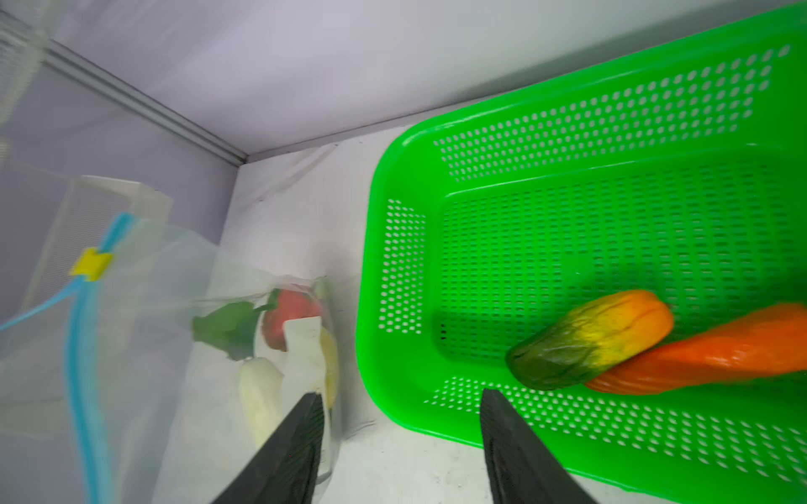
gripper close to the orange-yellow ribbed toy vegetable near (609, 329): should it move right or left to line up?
right
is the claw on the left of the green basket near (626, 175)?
Yes.
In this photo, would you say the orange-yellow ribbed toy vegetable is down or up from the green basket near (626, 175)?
down
